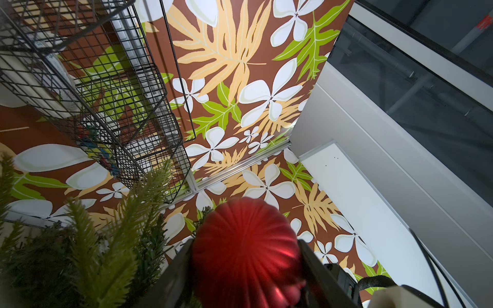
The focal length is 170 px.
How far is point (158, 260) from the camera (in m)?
0.15
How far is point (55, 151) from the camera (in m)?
0.36
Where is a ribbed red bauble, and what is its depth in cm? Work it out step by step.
Position in the image: (245, 256)
Edge pixels: (192, 252), (300, 252)
Size in pixels = 300 - 192 = 108 px
Actual size ≈ 4.7 cm
Distance from the camera = focal length · actual size / size in pixels = 170 · 4.7 / 108 = 7.4 cm
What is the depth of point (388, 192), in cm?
173.1
